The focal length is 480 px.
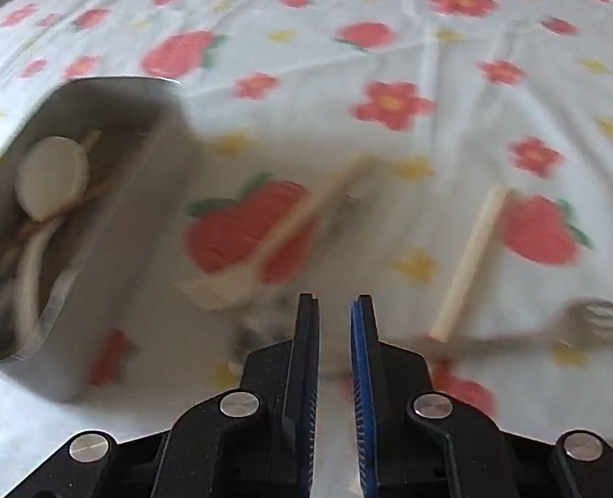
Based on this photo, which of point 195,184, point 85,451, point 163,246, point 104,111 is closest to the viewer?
point 85,451

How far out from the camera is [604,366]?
0.206 metres

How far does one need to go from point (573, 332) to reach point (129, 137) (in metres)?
0.327

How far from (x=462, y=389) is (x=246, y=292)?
0.122m

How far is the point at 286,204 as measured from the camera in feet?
0.961

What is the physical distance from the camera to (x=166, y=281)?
27.1 centimetres

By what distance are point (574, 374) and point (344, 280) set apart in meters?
0.130

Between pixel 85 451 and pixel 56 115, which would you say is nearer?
pixel 85 451

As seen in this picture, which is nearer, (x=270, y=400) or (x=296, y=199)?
(x=270, y=400)

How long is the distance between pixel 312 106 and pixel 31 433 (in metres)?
0.288

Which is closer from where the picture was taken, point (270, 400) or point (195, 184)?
point (270, 400)

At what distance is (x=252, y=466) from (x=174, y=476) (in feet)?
0.045

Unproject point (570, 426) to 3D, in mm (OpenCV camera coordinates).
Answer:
(122, 87, 194)

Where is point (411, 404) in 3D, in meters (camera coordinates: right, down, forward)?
(0.019, 0.028, 0.083)

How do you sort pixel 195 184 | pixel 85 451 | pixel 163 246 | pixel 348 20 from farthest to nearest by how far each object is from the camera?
pixel 348 20
pixel 195 184
pixel 163 246
pixel 85 451

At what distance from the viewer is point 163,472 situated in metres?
0.067

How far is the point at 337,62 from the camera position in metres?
0.371

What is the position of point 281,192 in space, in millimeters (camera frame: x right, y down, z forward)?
(-16, -35, 298)

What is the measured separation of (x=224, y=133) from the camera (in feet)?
1.110

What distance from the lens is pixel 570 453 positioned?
66 mm

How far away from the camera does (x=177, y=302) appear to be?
0.262 m

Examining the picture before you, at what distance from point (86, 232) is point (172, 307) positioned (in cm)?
9.2

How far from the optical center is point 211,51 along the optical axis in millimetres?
408
